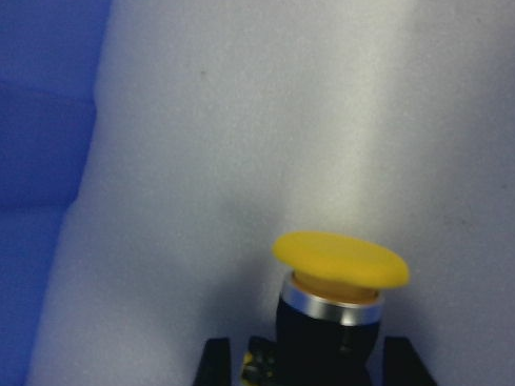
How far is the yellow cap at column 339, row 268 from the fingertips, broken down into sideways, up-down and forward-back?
Travel 0.8 cm to the right, 3.8 cm up and 1.7 cm back.

